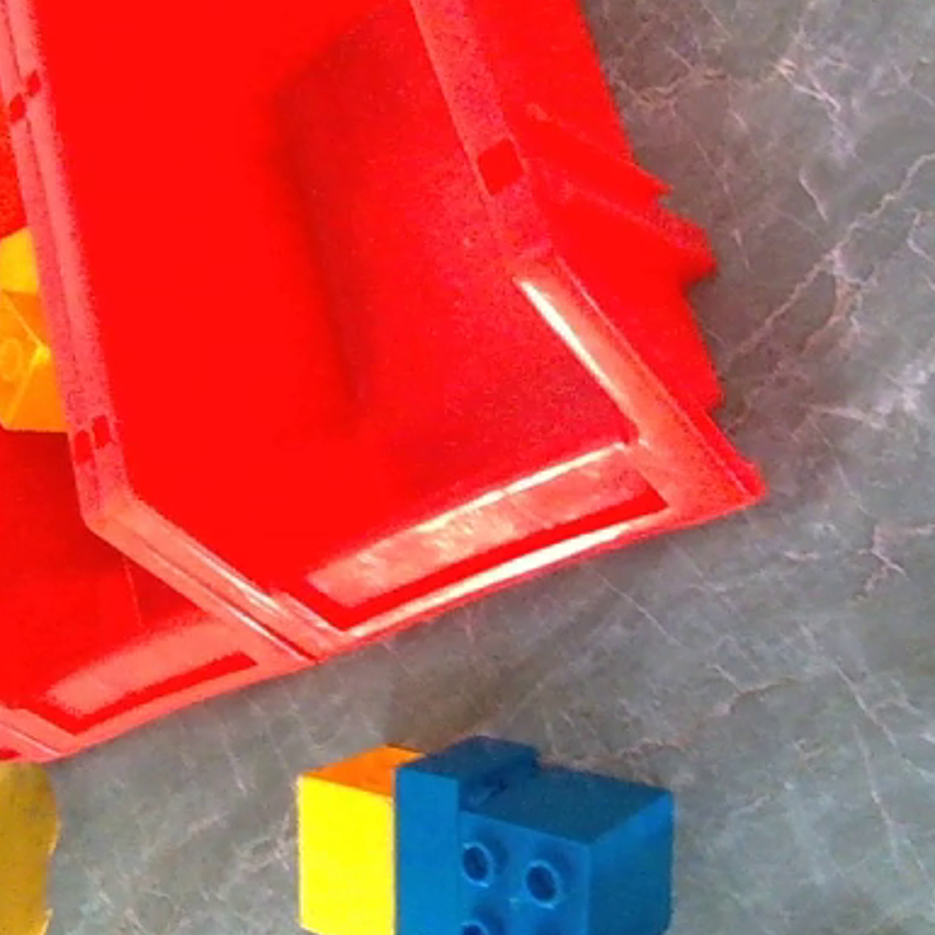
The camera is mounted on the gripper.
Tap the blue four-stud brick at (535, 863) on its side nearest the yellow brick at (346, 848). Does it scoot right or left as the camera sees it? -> Right.
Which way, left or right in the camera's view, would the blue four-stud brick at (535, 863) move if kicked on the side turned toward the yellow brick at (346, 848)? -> Right.
